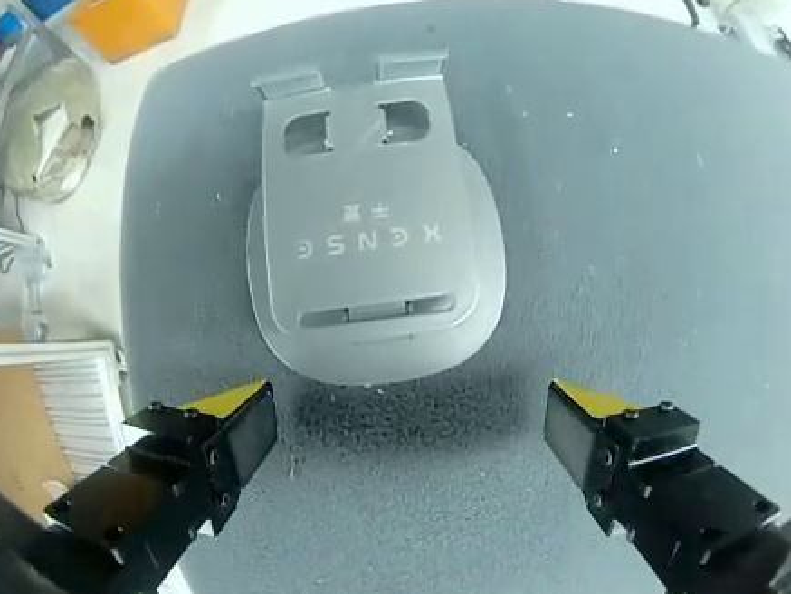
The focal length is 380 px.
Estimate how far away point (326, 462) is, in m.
0.115
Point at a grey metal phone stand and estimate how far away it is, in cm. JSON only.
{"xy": [373, 234], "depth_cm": 10.6}
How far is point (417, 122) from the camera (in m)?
0.117
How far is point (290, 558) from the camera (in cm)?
10.7
